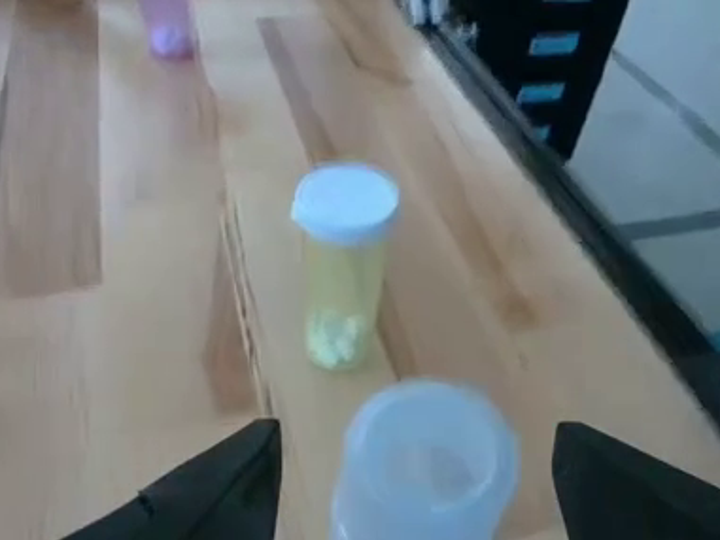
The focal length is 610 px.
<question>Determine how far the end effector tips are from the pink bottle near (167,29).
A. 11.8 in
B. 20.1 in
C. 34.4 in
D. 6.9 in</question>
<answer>A</answer>
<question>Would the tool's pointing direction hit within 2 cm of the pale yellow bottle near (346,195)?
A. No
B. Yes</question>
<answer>A</answer>
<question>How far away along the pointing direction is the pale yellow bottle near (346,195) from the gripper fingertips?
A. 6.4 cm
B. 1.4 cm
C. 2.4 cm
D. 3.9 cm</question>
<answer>A</answer>
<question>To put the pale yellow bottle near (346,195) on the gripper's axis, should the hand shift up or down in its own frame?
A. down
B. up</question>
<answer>B</answer>
